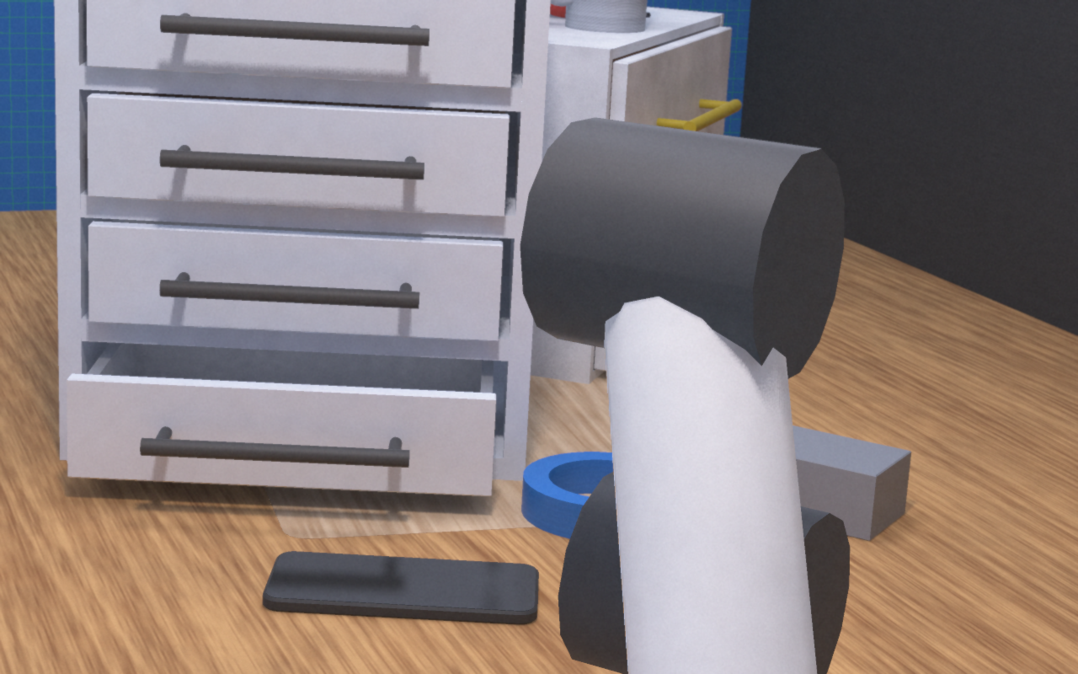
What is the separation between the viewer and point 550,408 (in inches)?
58.91

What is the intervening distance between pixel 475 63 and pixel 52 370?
0.482 meters

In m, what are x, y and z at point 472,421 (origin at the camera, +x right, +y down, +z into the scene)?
(-0.042, 0.054, 1.237)

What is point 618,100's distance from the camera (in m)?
1.514

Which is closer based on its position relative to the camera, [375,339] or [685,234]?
[685,234]

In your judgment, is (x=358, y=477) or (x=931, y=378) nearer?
(x=358, y=477)

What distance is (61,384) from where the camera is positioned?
1.309 meters

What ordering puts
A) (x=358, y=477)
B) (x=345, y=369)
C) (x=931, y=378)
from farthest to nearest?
1. (x=931, y=378)
2. (x=345, y=369)
3. (x=358, y=477)

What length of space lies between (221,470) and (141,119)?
23.1cm

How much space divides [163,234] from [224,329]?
7.7cm

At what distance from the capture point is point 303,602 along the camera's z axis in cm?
109.5

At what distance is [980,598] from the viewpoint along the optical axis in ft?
3.846

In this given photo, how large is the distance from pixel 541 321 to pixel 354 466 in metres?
0.496

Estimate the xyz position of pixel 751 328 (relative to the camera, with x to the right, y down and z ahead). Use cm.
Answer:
(7.8, -0.3, 71.4)

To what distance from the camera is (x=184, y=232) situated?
127.1 centimetres

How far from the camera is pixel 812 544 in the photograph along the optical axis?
813 mm

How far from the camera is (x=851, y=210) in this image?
2153mm

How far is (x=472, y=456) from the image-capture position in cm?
124.3

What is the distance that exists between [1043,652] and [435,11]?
0.537 metres

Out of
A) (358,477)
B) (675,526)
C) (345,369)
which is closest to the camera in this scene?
(675,526)

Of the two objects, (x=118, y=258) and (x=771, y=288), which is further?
(x=118, y=258)

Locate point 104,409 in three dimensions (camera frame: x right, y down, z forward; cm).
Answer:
(-27.4, 4.5, 123.1)

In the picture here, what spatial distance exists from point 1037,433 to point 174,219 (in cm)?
67.7
